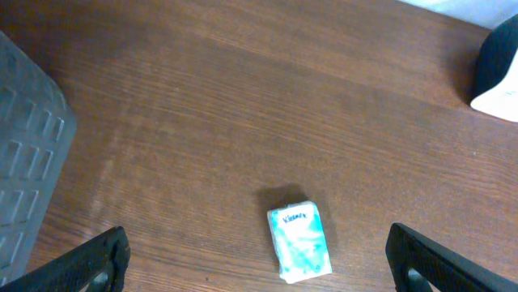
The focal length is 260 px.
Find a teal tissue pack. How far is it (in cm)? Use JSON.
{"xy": [294, 220], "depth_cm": 27.9}
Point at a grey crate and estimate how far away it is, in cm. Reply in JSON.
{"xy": [36, 116], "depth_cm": 21.3}
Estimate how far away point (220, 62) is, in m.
0.336
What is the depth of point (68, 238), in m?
0.273
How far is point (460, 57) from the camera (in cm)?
38.2
